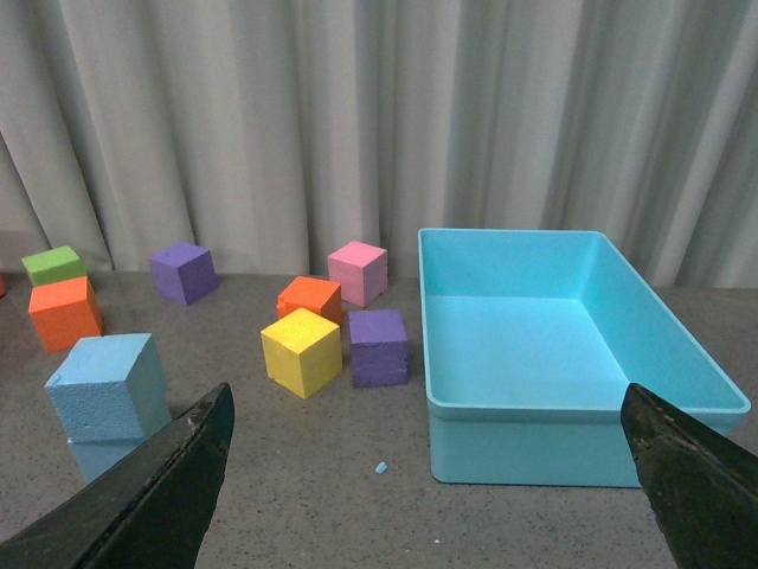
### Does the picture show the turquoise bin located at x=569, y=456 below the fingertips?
yes

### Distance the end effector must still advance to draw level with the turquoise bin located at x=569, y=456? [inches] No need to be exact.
7

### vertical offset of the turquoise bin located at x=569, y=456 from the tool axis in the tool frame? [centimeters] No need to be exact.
down 23

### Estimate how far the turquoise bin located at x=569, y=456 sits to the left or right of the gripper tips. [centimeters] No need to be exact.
right 14

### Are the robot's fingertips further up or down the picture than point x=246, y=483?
up

